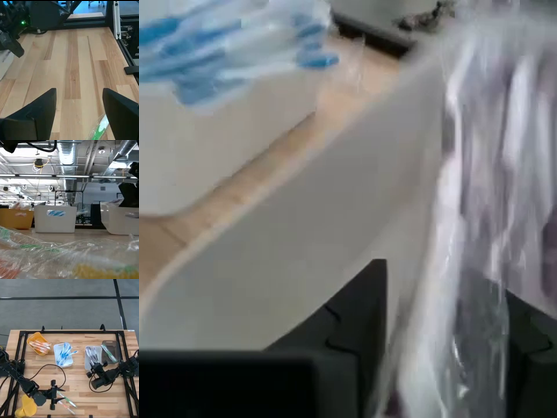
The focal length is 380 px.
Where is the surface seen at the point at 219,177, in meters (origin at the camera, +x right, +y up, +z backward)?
(-0.082, 0.020, -0.251)

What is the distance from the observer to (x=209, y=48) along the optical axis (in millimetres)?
244

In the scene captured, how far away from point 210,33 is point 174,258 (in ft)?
0.472

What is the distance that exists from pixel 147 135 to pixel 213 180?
0.061 metres

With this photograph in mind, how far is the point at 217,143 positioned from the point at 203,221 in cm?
4.7

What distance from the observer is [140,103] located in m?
0.177

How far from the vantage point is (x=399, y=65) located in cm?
42.7

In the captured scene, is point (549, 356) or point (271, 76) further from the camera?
point (271, 76)

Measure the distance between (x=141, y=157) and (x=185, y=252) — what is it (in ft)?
0.174

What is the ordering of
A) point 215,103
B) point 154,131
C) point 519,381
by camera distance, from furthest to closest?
point 215,103 > point 154,131 > point 519,381

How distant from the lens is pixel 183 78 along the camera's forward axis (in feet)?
0.813

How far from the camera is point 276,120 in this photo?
0.283 m

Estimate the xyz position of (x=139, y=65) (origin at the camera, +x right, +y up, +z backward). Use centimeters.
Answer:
(-13.0, 9.0, -24.7)

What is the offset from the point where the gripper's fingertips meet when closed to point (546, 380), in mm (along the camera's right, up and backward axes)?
(8, -5, 58)

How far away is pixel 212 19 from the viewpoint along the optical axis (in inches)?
9.90

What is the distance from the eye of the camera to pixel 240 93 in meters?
0.232

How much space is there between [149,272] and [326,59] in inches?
5.80

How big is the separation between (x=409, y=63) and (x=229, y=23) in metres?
0.238

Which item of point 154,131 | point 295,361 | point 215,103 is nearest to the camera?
point 295,361

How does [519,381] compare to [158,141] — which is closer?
[519,381]

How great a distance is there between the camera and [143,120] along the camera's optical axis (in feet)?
0.600

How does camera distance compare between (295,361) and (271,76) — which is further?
(271,76)

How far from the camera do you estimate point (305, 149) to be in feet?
0.948

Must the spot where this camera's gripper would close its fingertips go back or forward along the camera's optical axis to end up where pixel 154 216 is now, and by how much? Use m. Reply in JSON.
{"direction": "forward", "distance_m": 0.118}

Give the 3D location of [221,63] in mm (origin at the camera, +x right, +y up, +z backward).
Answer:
(-80, 92, -245)

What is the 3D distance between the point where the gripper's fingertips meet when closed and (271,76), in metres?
0.170
